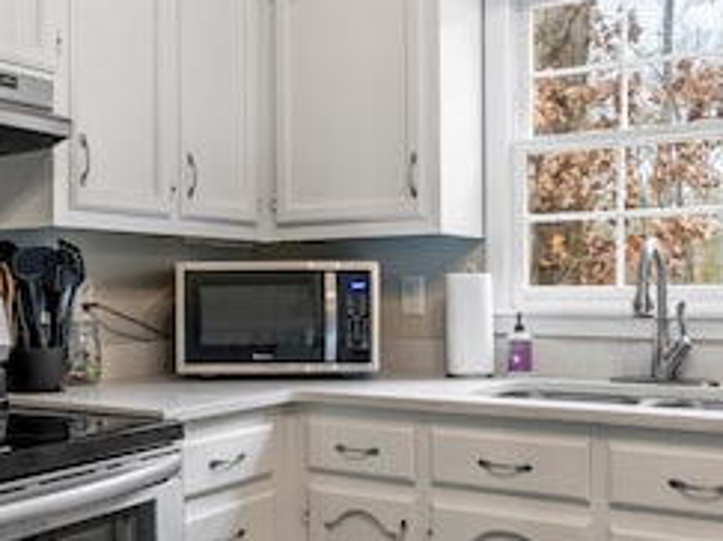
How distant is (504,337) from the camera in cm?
278

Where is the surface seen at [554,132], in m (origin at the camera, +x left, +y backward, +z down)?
(-0.59, -2.86, -0.42)

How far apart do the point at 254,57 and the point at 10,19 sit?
0.91 metres

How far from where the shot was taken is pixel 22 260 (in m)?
2.32

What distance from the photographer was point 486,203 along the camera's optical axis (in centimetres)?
286

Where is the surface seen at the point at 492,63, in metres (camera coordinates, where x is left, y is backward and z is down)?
(-0.40, -2.88, -0.64)

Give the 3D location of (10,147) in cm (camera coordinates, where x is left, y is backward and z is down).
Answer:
(87, -225, -30)

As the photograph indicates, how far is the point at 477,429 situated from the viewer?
6.98ft

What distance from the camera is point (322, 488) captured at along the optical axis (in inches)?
91.7

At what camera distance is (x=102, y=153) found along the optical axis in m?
2.34

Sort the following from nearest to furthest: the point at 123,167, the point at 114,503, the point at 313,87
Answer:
1. the point at 114,503
2. the point at 123,167
3. the point at 313,87

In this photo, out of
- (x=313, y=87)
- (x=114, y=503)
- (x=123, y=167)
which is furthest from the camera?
(x=313, y=87)

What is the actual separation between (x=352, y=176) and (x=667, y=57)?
96 cm

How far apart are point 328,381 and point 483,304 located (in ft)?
1.65

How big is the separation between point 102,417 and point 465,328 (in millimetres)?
1115

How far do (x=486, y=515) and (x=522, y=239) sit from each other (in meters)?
1.02

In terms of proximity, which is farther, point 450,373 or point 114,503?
point 450,373

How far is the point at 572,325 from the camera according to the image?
2.67 m

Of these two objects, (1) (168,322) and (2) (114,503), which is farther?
(1) (168,322)

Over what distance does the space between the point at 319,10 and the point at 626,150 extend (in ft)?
3.29

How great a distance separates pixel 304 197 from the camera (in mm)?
2828

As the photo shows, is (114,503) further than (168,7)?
No

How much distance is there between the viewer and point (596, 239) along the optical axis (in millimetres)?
2764
